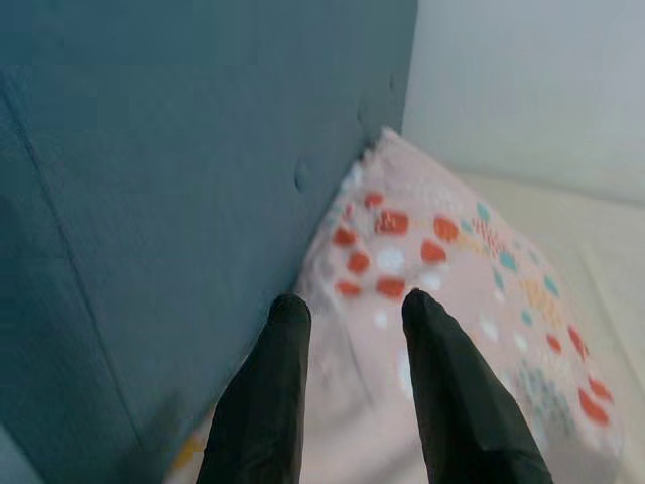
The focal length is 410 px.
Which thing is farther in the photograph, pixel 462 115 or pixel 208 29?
pixel 462 115

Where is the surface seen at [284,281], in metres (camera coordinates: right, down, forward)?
(-0.033, 0.033, 0.345)

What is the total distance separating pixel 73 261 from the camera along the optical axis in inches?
5.31

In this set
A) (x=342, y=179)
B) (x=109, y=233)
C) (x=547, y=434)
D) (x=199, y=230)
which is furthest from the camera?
(x=342, y=179)

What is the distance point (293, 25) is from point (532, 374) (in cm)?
30.7

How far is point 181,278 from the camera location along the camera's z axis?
193 mm

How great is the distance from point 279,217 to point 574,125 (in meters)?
0.799

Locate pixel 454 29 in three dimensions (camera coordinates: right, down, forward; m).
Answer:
(0.259, -0.423, 0.815)

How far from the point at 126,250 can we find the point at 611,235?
881mm

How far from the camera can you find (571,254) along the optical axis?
724 millimetres

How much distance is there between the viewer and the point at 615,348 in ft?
1.797

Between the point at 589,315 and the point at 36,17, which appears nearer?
the point at 36,17

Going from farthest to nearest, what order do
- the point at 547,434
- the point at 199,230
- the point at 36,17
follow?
the point at 547,434
the point at 199,230
the point at 36,17

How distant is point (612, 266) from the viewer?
2.297 ft

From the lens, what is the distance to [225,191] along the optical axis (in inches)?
8.49

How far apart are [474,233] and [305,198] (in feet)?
0.599

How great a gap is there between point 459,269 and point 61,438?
0.306 m

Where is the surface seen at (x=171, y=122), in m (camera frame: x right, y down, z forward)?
(-0.061, -0.047, 0.163)

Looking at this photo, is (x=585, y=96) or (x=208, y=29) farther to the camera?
(x=585, y=96)

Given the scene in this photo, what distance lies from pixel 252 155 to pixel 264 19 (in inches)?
2.84

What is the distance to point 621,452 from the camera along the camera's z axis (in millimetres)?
297

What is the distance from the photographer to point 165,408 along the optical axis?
0.673 ft

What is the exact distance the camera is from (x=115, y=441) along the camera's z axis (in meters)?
0.178
